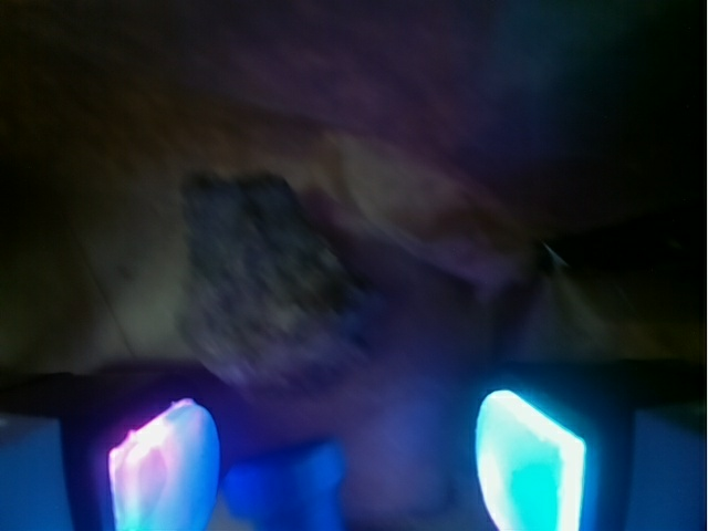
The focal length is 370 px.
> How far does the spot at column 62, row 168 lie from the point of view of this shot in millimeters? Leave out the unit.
78
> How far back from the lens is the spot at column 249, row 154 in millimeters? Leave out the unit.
86
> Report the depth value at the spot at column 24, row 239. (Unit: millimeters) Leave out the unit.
75
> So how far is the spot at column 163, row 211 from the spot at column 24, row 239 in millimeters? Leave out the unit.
31
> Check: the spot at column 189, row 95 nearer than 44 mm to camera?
No
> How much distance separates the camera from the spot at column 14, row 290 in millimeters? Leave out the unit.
73
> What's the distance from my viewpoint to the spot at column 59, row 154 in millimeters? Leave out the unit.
77
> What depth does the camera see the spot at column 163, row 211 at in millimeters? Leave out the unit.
83
